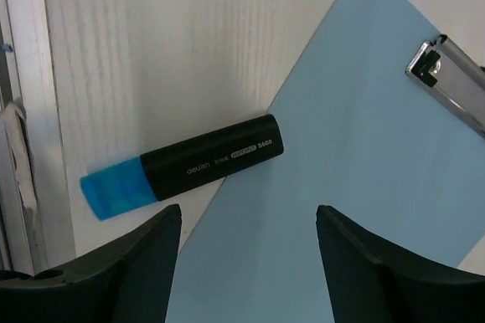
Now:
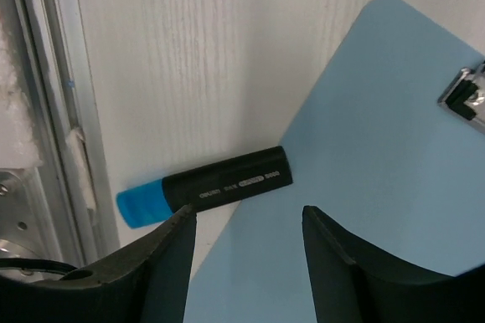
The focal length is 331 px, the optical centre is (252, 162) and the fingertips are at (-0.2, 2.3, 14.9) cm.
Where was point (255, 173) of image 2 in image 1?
[247, 143]
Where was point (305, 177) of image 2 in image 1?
[292, 147]
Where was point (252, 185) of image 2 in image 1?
[244, 156]
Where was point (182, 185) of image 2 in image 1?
[166, 161]
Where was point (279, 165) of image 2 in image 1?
[272, 133]
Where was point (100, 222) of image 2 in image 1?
[40, 223]
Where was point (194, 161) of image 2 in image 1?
[176, 135]
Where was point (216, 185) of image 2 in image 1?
[206, 158]
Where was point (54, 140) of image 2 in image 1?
out of view
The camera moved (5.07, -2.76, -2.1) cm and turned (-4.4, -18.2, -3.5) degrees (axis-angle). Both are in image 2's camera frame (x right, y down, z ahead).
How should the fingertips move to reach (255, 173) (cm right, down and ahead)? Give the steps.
Match in image 1: (247, 143)
Lens distortion: small
With the camera's turn undone = (247, 143) rotated by (4.4, 18.2, 3.5) degrees = (358, 119)
Disparity in x = 358 - 255 = 103 px
Pixels from centre = 358 - 252 = 106 px
Depth = (focal length * move right - pixels from centre * move ahead) / disparity = (331 * 5.07 - 106 * (-2.1)) / 103 = (1678.17 - (-222.6)) / 103 = 1900.77 / 103 = 18.5 cm
Right of the camera = (x - centre x) * depth / focal length = (255 - 252) * 18.5 / 331 = 0.2 cm
Down from the camera = (y - centre y) * depth / focal length = (173 - 162) * 18.5 / 331 = 0.6 cm
From the fingertips = (right, down, depth) - fingertips = (0.2, 0.6, 18.5) - (-0.2, 2.3, 14.9) = (0.4, -1.7, 3.6) cm
Between the fingers? no
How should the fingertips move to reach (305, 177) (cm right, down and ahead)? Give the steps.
Match in image 1: (292, 147)
Lens distortion: small
With the camera's turn undone = (292, 147) rotated by (4.4, 18.2, 3.5) degrees = (409, 125)
Disparity in x = 409 - 305 = 104 px
Pixels from centre = 409 - 252 = 157 px
Depth = (focal length * move right - pixels from centre * move ahead) / disparity = (331 * 5.07 - 157 * (-2.1)) / 104 = (1678.17 - (-329.7)) / 104 = 2007.87 / 104 = 19.3 cm
Right of the camera = (x - centre x) * depth / focal length = (305 - 252) * 19.3 / 331 = 3.1 cm
Down from the camera = (y - centre y) * depth / focal length = (177 - 162) * 19.3 / 331 = 0.9 cm
From the fingertips = (right, down, depth) - fingertips = (3.1, 0.9, 19.3) - (-0.2, 2.3, 14.9) = (3.3, -1.4, 4.4) cm
Between the fingers? no
